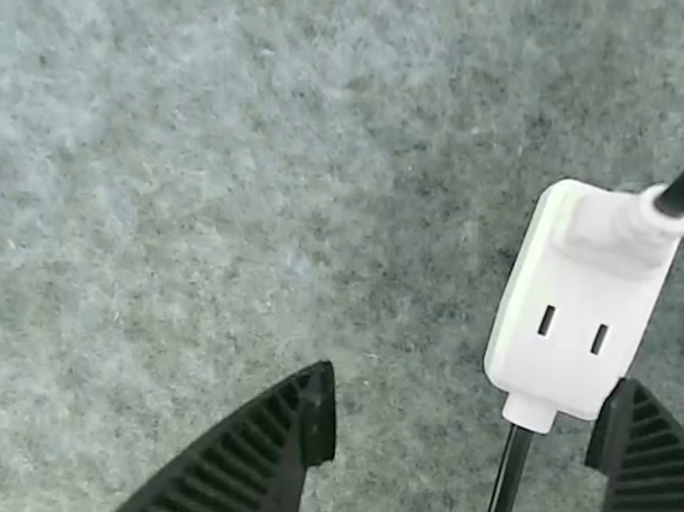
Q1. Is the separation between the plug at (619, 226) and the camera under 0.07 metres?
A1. no

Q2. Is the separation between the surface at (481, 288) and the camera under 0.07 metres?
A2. no

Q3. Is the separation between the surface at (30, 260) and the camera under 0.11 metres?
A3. no

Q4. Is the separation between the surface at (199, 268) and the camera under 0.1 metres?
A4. no

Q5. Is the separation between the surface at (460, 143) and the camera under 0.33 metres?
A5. yes

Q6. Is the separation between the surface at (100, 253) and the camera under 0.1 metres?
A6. no

